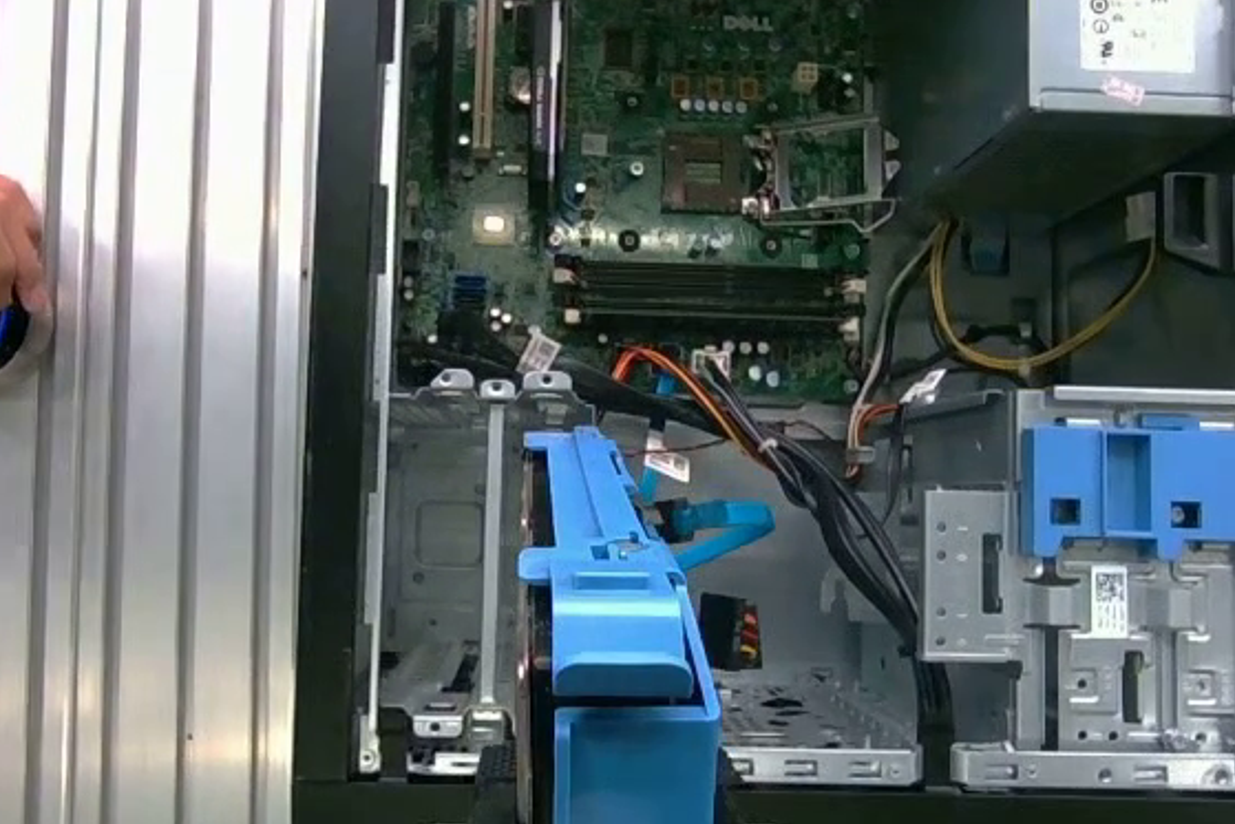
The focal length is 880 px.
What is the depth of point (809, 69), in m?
0.45
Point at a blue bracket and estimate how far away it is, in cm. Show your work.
Position in the image: (1167, 482)
Edge pixels: (1136, 427), (1136, 542)
Apparent span = 542 - 427 = 115 px
Actual span ~ 4.0 cm
Distance = focal length * actual span / apparent span = 880 * 4.0 / 115 = 30.6 cm
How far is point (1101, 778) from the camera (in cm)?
29.9
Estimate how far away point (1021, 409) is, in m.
0.31
